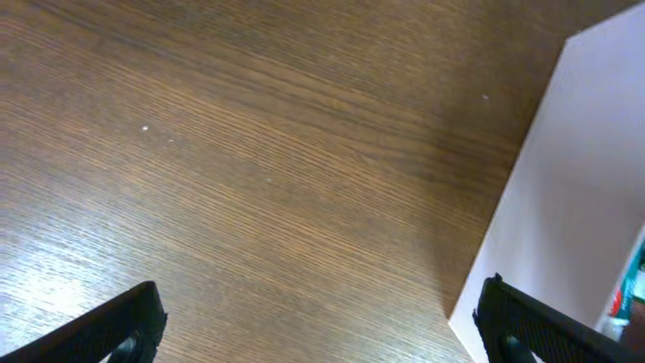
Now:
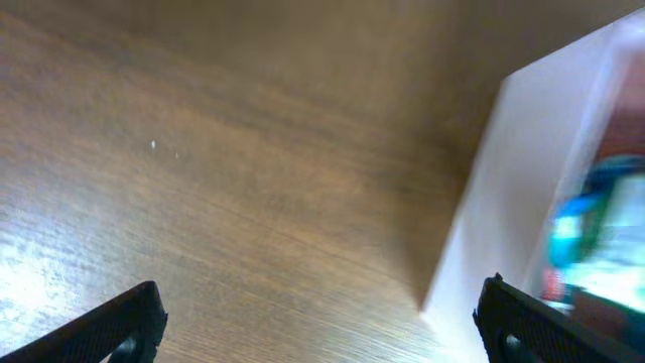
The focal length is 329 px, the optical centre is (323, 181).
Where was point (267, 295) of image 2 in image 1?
[273, 296]
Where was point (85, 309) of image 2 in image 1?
[82, 306]
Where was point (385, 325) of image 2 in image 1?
[404, 332]
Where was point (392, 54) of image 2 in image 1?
[419, 16]
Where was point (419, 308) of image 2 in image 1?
[446, 315]
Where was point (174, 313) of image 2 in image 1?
[174, 312]
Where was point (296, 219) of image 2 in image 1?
[305, 212]
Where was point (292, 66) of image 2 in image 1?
[299, 33]
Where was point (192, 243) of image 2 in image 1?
[191, 238]
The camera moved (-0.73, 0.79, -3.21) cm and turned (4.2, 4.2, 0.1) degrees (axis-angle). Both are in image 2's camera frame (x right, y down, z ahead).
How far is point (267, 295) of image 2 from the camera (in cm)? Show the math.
Match in image 1: (273, 296)
Lens distortion: small
Without the rotation = (273, 296) rotated by (-4.2, -4.2, -0.1) degrees = (246, 326)
Parallax in y = 326 − 295 = 31 px
Pixels from centre = 326 − 181 = 145 px
Depth = (focal length × move down − pixels from centre × move ahead) ÷ parallax = (329 × 0.79 − 145 × (-3.21)) ÷ 31 = (259.91 − (-465.45)) ÷ 31 = 725.36 ÷ 31 = 23.4 cm
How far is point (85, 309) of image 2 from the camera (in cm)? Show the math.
Match in image 1: (82, 306)
Lens distortion: small
Without the rotation = (82, 306) rotated by (-4.2, -4.2, -0.1) degrees = (34, 344)
Parallax in x = 34 − 85 = -51 px
Pixels from centre = 34 − 323 = -289 px
Depth = (focal length × move right − pixels from centre × move ahead) ÷ parallax = (329 × (-0.73) − (-289) × (-3.21)) ÷ (-51) = (-240.17 − 927.69) ÷ (-51) = -1167.86 ÷ (-51) = 22.9 cm
